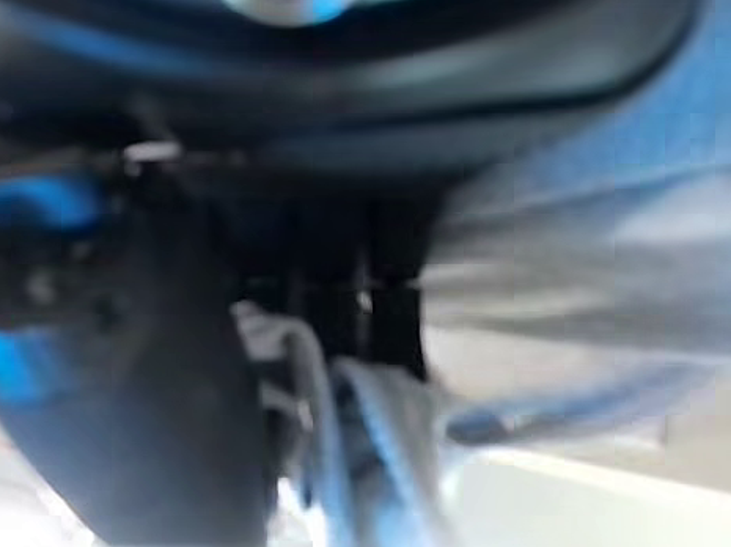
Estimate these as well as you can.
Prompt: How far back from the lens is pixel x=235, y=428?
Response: It's about 0.071 m away.

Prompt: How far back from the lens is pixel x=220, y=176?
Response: It's about 0.068 m away.

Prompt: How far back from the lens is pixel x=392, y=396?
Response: It's about 0.085 m away.

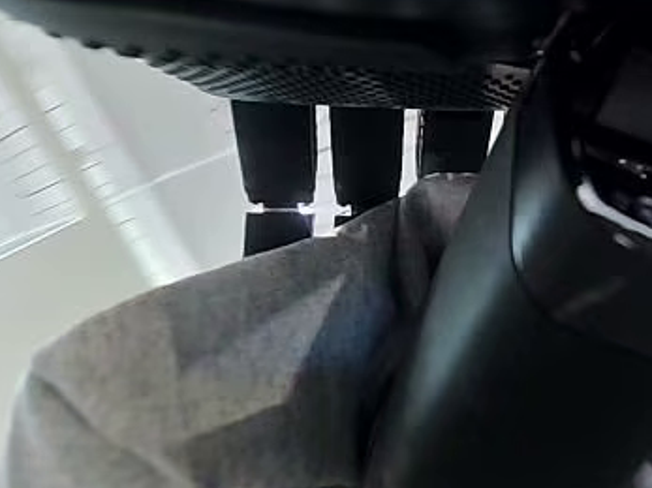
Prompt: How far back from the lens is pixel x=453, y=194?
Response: It's about 0.091 m away.

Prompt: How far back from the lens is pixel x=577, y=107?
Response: It's about 0.059 m away.

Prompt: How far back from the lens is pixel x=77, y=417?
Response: It's about 0.091 m away.

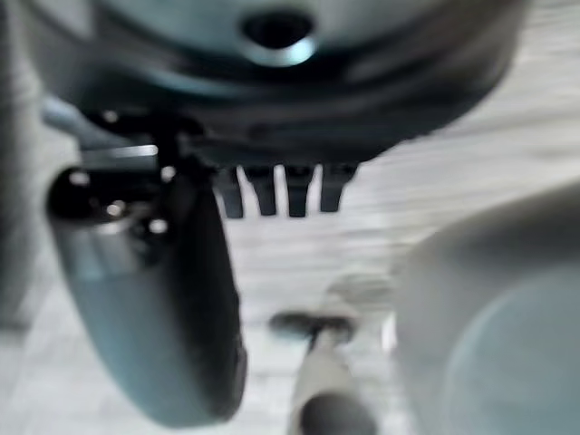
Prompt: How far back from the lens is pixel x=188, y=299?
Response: It's about 0.078 m away.

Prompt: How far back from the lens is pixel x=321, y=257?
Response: It's about 0.616 m away.

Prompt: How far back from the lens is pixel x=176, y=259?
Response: It's about 0.072 m away.

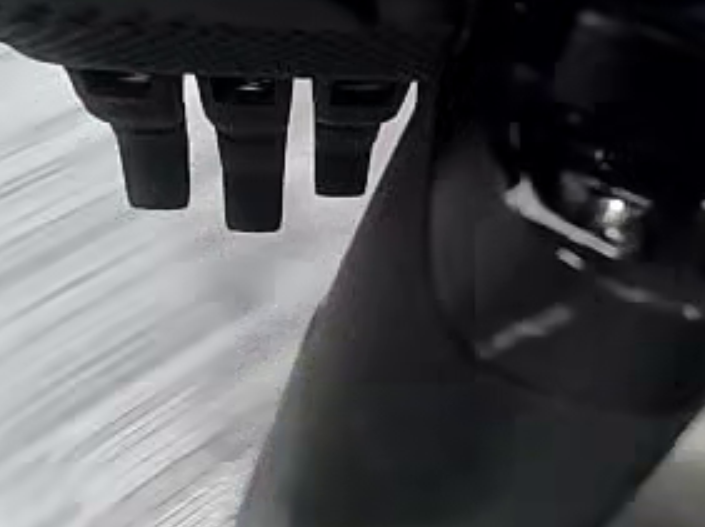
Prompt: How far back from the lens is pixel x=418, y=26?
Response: It's about 0.069 m away.

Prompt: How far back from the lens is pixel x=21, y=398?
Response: It's about 0.582 m away.

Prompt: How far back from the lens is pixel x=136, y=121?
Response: It's about 0.128 m away.

